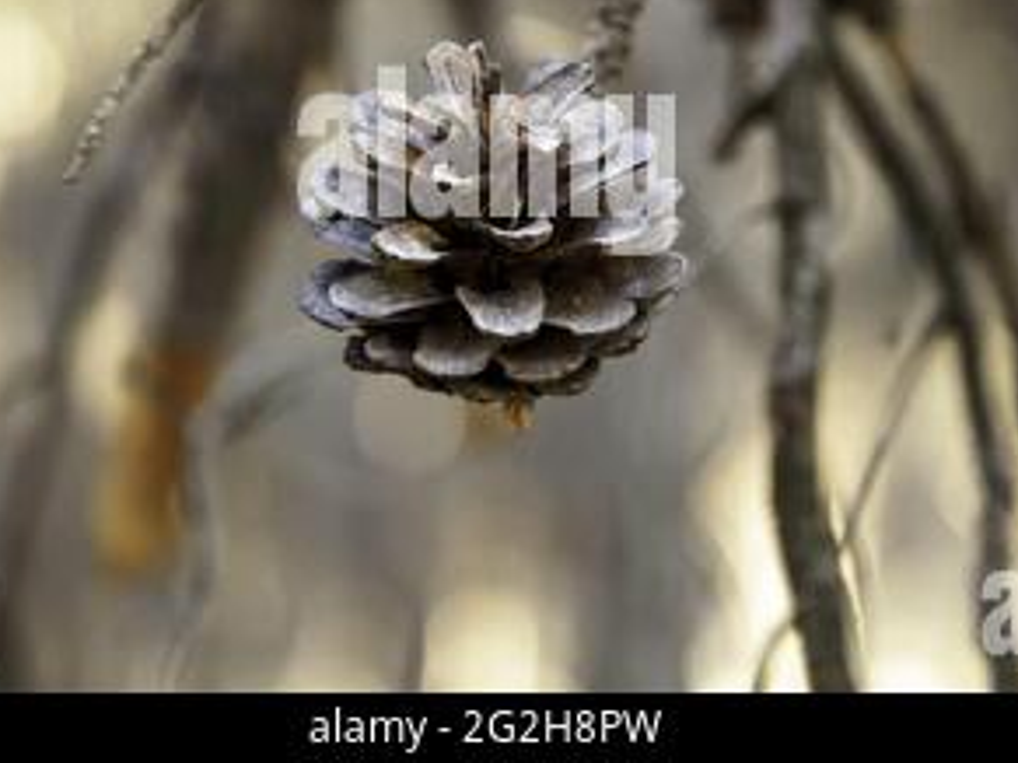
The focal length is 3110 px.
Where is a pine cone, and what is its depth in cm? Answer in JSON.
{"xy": [491, 232], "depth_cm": 39.0}
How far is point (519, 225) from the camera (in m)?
0.391
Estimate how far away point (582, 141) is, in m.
0.391
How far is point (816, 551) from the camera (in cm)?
46.6
